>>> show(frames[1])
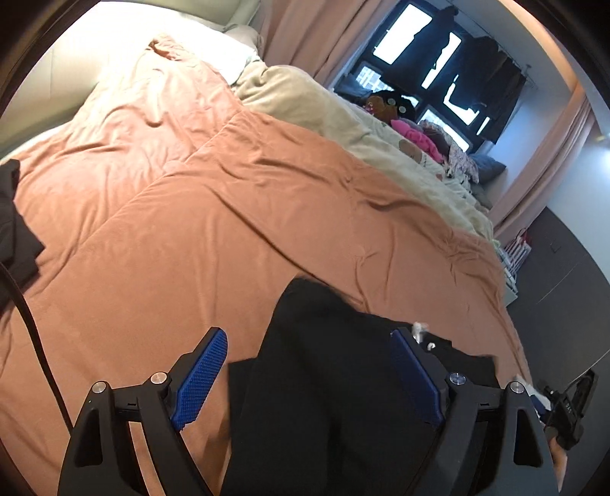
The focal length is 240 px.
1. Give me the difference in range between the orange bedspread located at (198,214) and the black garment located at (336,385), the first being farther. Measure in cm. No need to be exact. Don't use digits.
Eleven centimetres.
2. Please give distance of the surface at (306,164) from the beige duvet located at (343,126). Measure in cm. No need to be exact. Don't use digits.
Thirty-eight centimetres.
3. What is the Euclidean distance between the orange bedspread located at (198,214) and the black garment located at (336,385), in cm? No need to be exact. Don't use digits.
Twenty-nine centimetres.
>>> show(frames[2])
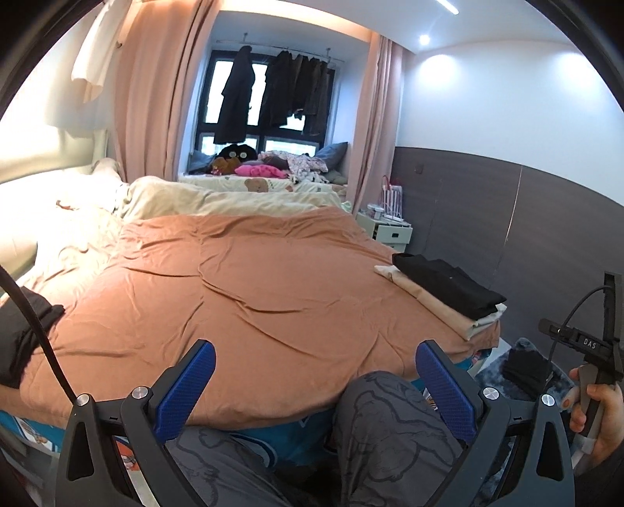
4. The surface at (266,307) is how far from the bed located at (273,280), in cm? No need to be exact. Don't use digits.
Fifteen centimetres.
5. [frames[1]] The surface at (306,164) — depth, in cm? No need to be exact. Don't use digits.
Fifty-seven centimetres.
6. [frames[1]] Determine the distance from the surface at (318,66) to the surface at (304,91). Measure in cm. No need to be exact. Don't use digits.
Fifty-four centimetres.
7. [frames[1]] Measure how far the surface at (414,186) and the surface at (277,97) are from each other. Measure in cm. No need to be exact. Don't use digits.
Sixty-two centimetres.
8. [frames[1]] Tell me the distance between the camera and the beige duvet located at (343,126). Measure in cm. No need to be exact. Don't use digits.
Seventy-nine centimetres.
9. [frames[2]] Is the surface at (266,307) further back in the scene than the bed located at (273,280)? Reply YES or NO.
NO.
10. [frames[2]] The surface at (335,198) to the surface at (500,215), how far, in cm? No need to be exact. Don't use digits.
One hundred seventeen centimetres.
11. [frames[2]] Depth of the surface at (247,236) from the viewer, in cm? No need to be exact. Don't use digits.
One hundred five centimetres.
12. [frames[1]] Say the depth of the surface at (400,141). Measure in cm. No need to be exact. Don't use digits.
One hundred twenty-five centimetres.
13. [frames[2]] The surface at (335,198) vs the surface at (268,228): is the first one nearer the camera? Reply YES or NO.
NO.
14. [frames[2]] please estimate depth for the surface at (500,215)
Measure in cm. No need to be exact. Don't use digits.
One hundred twenty-four centimetres.
